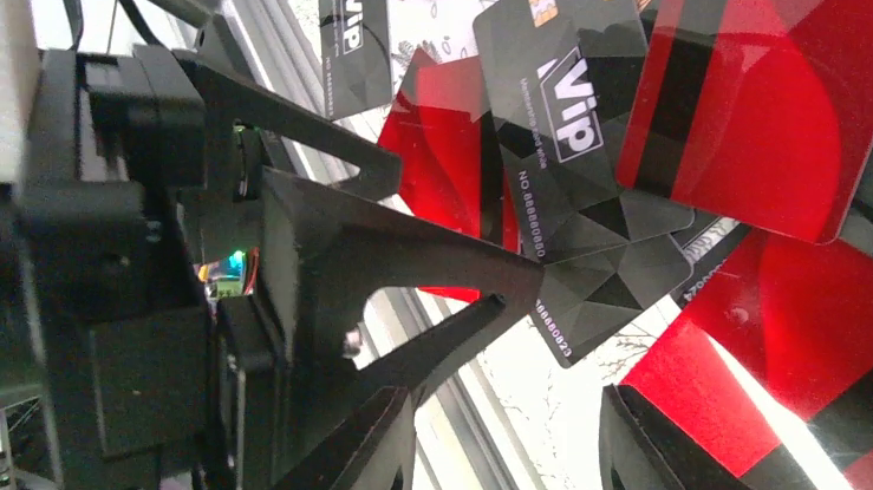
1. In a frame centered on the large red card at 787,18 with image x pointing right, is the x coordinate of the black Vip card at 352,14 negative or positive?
negative
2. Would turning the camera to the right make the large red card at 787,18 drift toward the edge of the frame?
no
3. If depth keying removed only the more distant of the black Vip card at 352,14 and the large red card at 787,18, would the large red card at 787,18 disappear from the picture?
no
